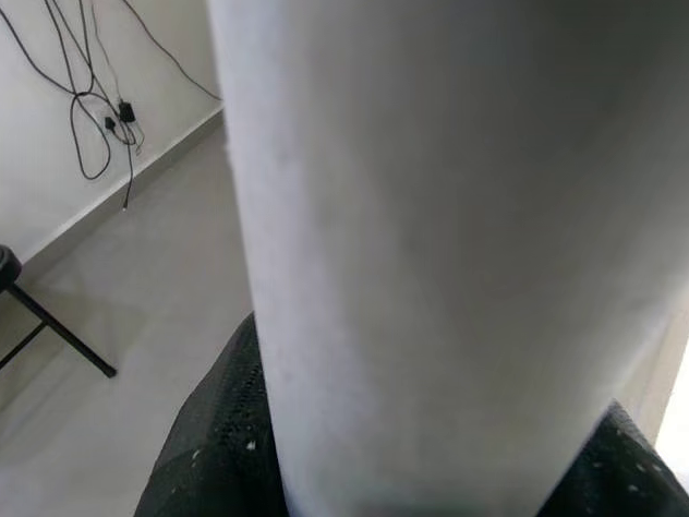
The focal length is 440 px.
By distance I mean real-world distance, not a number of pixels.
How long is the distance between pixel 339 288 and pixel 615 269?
30mm

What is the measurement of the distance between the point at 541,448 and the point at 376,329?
0.107 ft

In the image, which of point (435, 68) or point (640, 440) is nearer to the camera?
point (435, 68)

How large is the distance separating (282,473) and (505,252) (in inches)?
1.80

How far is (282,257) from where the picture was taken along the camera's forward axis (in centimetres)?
5.4

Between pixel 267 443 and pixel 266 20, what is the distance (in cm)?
5.4

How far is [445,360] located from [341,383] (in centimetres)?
1.4

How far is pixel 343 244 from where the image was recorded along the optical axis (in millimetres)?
49

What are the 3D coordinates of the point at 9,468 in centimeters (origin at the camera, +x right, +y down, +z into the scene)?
(-64.3, 40.2, 86.2)

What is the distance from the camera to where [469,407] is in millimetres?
57

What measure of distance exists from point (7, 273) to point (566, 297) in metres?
0.924

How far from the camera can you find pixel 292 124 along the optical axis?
0.148 feet

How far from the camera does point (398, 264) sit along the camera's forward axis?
4.8 centimetres

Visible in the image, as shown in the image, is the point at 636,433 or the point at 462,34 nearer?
the point at 462,34

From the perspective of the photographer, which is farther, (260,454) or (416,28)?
(260,454)

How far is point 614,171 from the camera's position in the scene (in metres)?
0.044

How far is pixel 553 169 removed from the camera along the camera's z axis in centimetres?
4.3

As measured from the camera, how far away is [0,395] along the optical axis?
96.8 cm

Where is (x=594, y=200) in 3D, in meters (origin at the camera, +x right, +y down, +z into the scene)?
(0.025, -0.006, 0.044)

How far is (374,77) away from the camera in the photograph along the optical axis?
0.138ft

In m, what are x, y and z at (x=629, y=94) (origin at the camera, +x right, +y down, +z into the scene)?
(0.027, -0.016, 0.042)
